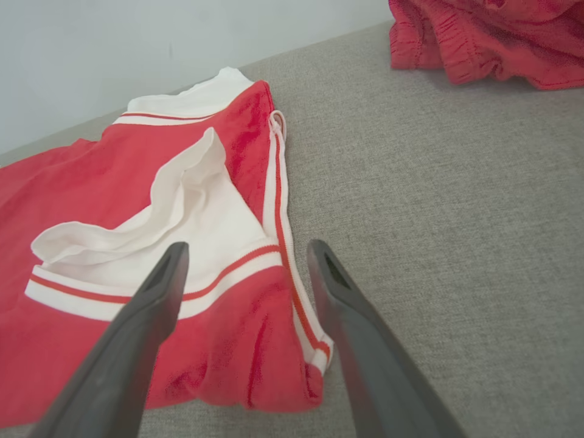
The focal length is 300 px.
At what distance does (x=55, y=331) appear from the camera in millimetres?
150

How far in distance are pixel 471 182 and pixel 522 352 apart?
8.6cm

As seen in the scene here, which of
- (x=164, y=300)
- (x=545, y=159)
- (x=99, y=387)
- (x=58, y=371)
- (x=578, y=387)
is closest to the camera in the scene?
(x=99, y=387)

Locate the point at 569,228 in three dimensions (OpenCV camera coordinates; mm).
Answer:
(124, 4, 143)

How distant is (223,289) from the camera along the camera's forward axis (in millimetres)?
140

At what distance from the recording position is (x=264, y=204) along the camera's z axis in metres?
0.175

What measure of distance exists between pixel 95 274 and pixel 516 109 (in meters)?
0.271

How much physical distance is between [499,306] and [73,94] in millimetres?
638

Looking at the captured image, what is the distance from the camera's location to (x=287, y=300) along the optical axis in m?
0.130

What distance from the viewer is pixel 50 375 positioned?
0.438ft

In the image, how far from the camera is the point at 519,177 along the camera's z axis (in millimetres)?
163

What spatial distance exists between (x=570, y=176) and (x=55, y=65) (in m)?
0.640

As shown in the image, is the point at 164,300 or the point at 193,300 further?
the point at 193,300

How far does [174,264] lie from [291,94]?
0.678 ft

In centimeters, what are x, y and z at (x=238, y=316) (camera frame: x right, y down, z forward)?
(-2.4, 4.3, 12.8)

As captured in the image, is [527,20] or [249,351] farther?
[527,20]

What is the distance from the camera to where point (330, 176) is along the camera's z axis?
18.7 centimetres

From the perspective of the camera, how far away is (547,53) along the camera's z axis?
0.623ft

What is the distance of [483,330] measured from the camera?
0.124m

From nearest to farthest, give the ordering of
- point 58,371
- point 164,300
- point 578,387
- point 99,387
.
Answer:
point 99,387, point 164,300, point 578,387, point 58,371

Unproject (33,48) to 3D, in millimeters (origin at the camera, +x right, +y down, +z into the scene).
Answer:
(-405, -271, 432)

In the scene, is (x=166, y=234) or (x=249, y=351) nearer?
(x=249, y=351)

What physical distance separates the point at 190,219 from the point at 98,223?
81mm
